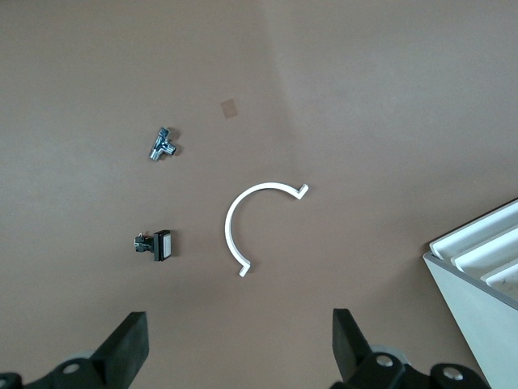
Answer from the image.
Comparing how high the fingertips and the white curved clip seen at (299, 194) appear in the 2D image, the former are lower.
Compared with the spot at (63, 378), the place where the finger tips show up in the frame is higher.
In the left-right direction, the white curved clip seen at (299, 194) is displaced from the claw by 7.6 centimetres right.
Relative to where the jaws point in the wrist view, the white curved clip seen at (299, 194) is 3.5 centimetres up.
